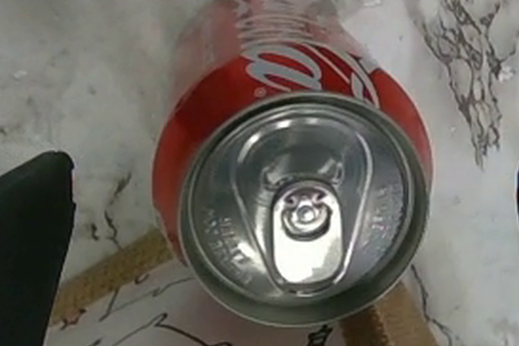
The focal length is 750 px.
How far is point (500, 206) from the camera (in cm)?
29.9
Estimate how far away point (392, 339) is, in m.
0.168
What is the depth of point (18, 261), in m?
0.119
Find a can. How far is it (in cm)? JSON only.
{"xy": [295, 156], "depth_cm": 15.6}
